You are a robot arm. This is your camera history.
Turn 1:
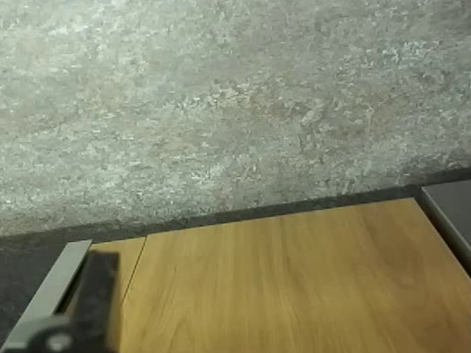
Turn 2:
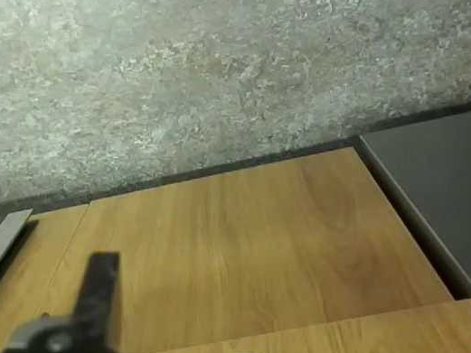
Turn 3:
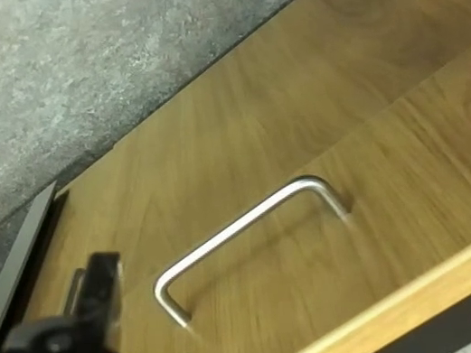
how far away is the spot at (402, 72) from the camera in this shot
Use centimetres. 52.5
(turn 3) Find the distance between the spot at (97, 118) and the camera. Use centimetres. 110.8
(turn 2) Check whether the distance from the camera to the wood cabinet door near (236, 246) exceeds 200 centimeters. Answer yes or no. No.
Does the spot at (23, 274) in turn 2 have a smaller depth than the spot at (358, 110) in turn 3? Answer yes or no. No.
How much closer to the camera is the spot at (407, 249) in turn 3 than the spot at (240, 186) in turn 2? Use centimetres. 80.2
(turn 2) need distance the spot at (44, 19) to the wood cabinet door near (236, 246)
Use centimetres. 58.1
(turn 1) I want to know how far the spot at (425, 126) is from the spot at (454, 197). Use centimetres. 18.1
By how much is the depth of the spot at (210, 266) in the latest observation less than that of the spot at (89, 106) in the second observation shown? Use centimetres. 82.5
